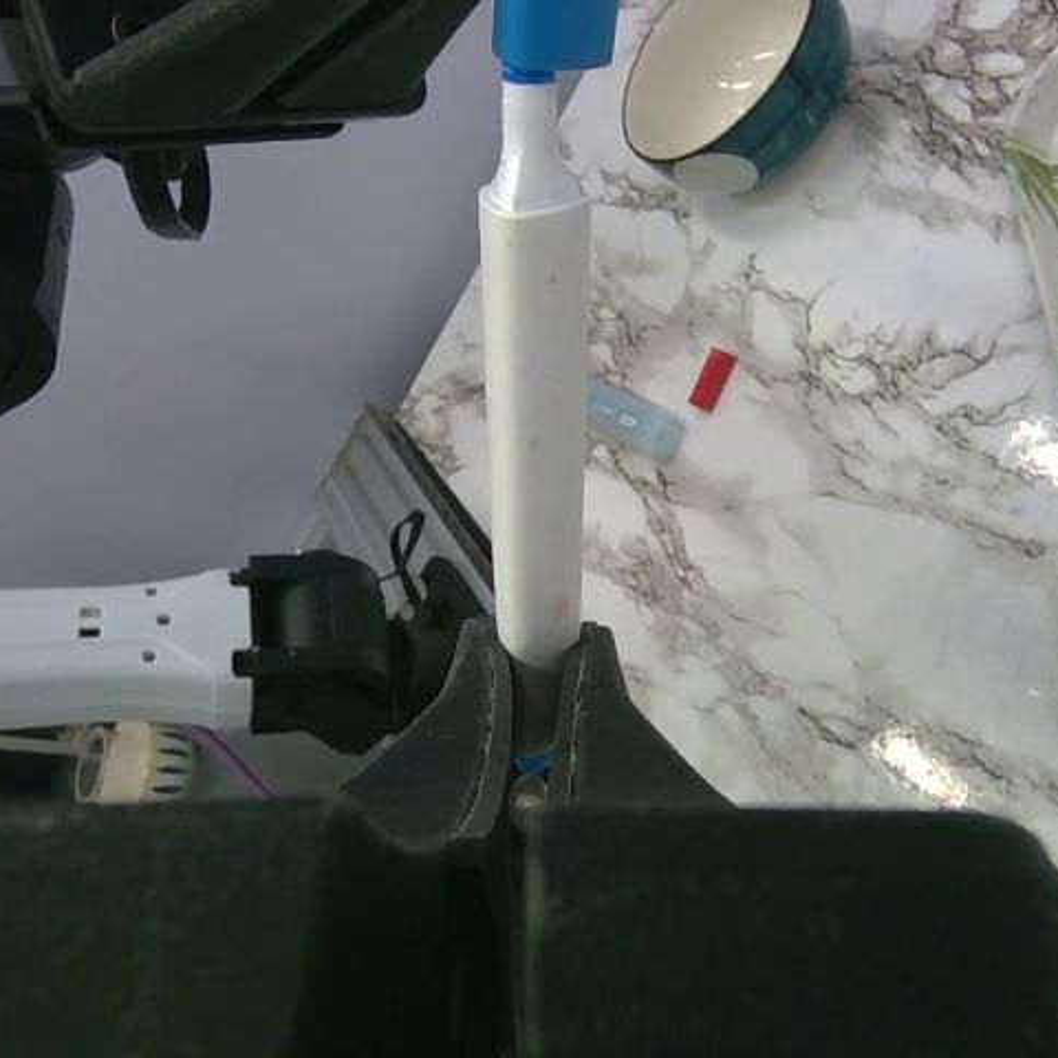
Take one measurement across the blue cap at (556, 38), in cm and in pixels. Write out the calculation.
Physical size ≈ 1.2 cm
Endpoints: (494, 38), (613, 38)
Apparent size = 613 − 494 = 119 px
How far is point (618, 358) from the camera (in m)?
0.498
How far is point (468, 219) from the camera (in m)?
0.650
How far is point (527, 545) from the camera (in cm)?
11.2
